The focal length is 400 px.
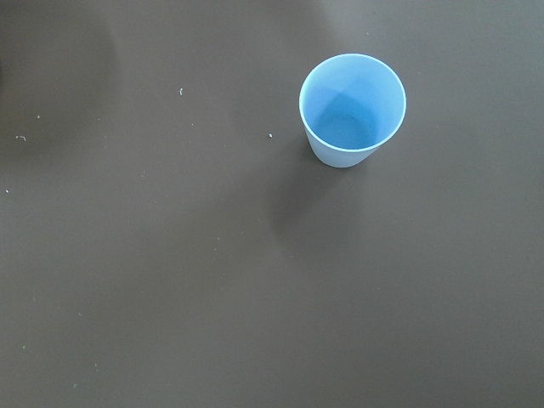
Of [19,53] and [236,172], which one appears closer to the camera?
[236,172]

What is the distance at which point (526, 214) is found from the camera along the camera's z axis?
0.347 m

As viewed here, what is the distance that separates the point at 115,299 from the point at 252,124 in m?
0.206

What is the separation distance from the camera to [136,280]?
360mm

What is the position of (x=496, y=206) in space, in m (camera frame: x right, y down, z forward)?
(0.199, 0.000, 0.350)

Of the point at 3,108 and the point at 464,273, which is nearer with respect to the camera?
the point at 464,273

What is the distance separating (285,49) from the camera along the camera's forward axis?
1.276 feet

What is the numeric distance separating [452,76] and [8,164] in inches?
17.25

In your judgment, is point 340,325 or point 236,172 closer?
point 340,325

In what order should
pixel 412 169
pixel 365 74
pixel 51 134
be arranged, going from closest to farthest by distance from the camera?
pixel 365 74
pixel 412 169
pixel 51 134

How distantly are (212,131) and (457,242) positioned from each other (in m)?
0.245

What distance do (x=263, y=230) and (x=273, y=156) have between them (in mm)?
70

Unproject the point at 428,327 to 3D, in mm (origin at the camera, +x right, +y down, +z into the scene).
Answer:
(133, 103, 337)

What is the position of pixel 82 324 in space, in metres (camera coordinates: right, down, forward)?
(-0.172, 0.107, 0.357)

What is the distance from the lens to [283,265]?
35.4cm

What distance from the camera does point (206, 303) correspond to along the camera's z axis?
0.353m

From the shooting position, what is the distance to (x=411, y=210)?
1.162 ft

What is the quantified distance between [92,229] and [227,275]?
13.6 cm

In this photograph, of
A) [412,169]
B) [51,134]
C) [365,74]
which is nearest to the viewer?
[365,74]

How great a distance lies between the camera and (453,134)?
36.3cm

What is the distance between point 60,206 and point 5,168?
72mm

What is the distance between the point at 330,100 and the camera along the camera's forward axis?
34.9cm

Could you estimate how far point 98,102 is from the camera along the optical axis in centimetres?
39.3
